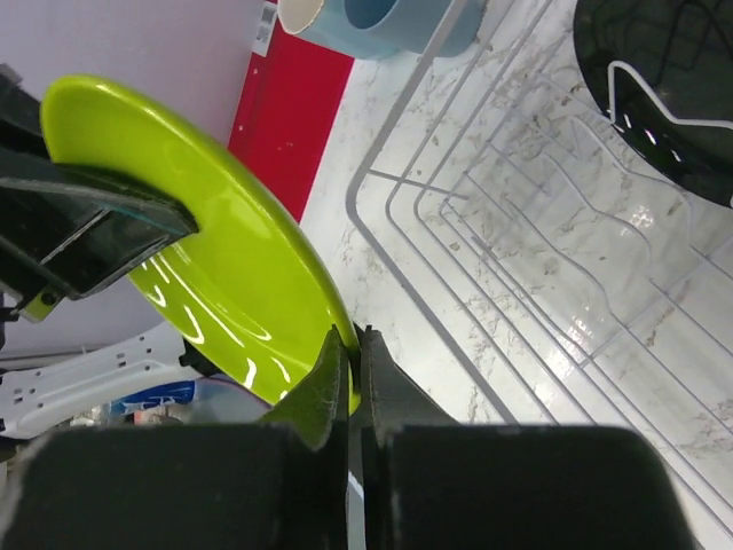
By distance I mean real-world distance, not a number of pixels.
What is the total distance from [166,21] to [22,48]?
0.172m

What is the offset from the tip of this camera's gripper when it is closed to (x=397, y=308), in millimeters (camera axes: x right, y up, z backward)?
(37, -13, -315)

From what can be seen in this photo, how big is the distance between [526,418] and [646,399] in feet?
0.301

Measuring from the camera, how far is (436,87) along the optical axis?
42.6 cm

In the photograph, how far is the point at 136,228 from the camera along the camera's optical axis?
0.582 ft

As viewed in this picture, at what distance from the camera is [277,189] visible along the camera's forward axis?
0.634 m

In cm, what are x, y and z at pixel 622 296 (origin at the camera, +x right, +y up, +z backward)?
(17.8, -1.4, -30.7)

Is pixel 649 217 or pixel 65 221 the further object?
pixel 649 217

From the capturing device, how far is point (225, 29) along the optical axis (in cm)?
64.0

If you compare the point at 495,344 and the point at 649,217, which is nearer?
the point at 649,217

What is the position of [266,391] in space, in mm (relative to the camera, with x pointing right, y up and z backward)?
(-46, -54, -209)

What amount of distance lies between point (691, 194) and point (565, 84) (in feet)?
0.400

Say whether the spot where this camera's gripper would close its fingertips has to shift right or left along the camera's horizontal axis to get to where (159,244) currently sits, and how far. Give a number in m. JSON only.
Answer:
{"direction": "left", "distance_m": 0.081}

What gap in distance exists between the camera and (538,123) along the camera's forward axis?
0.350 meters

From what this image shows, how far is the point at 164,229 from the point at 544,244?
0.915ft

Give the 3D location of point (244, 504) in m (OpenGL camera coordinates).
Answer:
(-0.008, -0.016, -0.031)

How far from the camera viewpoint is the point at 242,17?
2.115 feet

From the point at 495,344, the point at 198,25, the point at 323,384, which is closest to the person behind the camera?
the point at 323,384

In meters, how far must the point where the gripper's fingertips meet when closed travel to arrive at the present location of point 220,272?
0.074

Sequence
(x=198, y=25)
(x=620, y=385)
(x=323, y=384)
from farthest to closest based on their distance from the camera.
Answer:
(x=198, y=25) → (x=620, y=385) → (x=323, y=384)

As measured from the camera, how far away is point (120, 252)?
18.9cm

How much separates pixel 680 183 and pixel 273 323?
0.806 ft

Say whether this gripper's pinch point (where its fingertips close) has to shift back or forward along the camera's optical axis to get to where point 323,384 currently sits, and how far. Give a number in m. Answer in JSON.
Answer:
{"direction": "back", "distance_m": 0.053}

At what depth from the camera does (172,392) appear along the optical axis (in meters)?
0.782

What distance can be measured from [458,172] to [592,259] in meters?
0.143

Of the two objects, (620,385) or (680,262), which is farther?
(620,385)

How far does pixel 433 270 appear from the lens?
1.384 ft
